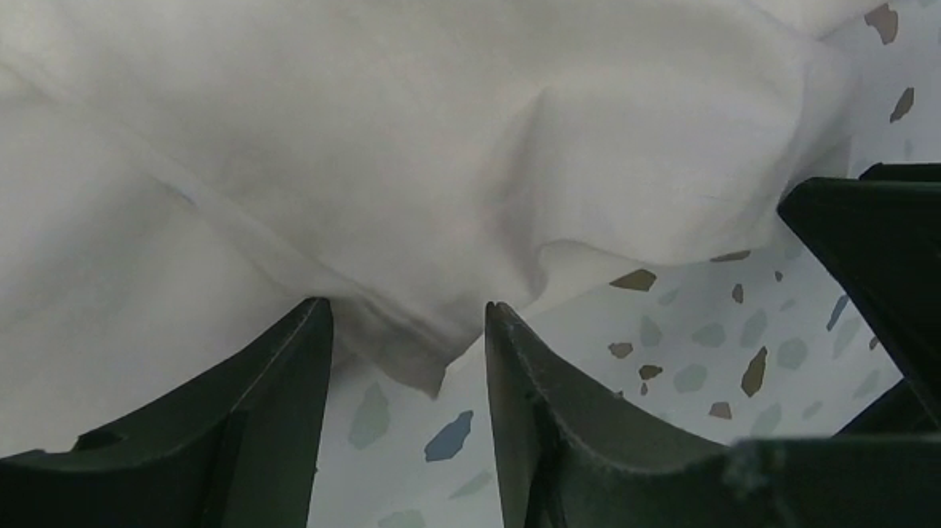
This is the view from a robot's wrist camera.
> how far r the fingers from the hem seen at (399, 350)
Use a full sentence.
From the end effector fingertips to the hem seen at (399, 350) it is 19 millimeters.
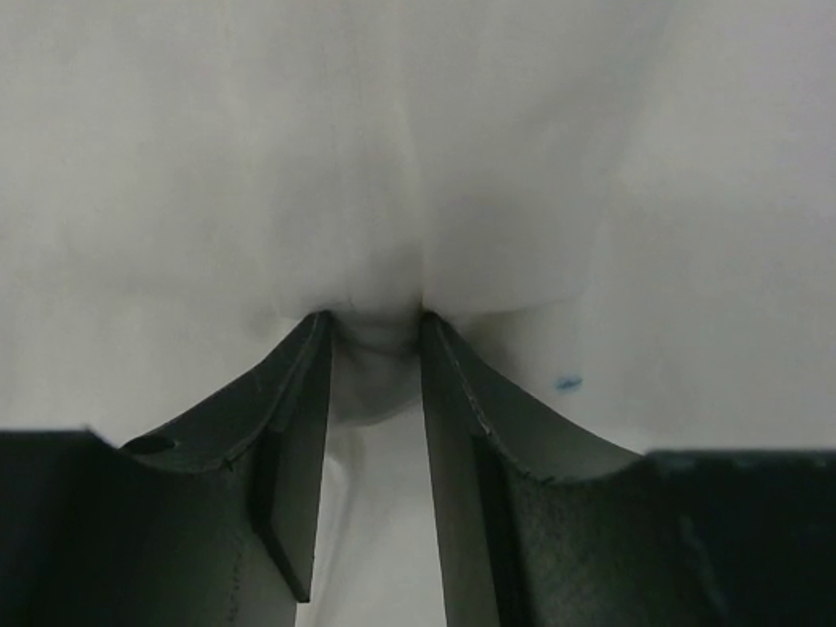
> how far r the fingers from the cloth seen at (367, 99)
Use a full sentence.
From the end effector fingertips to the cloth seen at (367, 99) it is 53 millimeters.
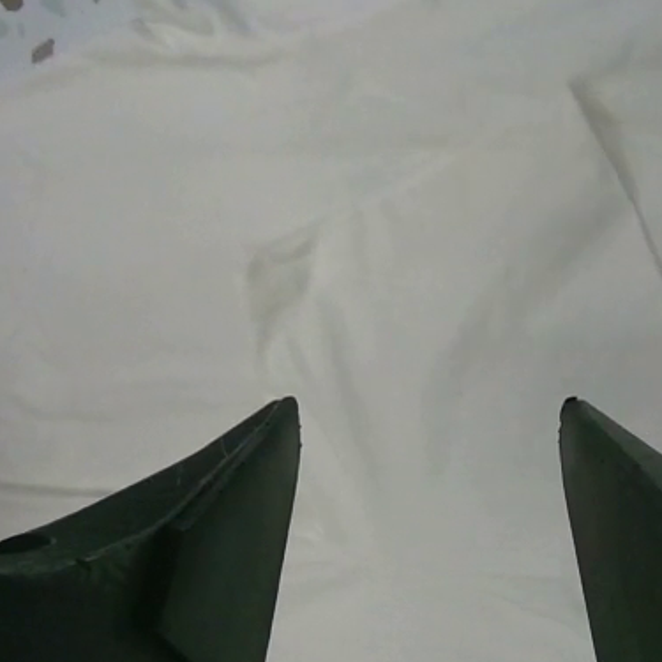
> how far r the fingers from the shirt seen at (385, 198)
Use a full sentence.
From the end effector fingertips to the shirt seen at (385, 198) it is 181 millimeters.
